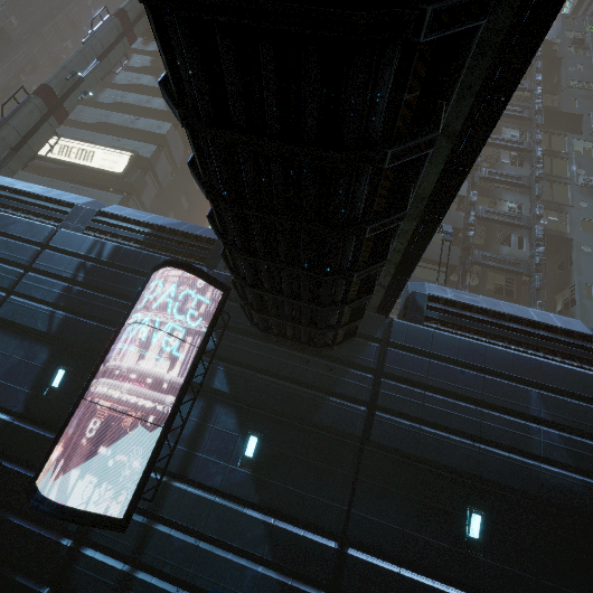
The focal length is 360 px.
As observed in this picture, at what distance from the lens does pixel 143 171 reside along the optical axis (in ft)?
102

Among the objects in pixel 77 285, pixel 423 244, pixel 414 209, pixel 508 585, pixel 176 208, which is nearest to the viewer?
pixel 414 209

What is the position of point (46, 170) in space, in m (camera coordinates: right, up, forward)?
(-21.87, 11.05, 30.25)

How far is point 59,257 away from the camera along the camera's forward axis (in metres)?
12.1

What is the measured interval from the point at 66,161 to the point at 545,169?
4063cm

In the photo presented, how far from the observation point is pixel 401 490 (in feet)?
30.3

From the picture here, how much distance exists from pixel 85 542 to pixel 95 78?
27.1m

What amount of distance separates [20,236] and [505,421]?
16.5m

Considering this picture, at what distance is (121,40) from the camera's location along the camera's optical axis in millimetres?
24770

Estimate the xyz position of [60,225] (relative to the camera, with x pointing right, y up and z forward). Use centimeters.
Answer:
(-892, 271, 1320)

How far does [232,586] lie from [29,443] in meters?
6.35

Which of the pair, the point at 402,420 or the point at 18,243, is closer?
the point at 402,420

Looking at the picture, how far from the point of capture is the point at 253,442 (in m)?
9.58

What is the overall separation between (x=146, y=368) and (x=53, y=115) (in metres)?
20.3

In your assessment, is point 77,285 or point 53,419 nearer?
point 53,419

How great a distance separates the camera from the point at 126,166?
1143 inches

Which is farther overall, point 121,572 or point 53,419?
point 53,419

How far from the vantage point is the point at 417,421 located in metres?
9.82

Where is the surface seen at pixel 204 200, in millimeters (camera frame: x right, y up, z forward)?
(-11160, 11615, 42351)

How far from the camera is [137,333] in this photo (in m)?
11.1

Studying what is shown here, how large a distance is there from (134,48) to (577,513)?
49387 mm

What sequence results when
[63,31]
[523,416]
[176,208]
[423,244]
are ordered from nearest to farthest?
[423,244], [523,416], [176,208], [63,31]

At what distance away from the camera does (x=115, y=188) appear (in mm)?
30294
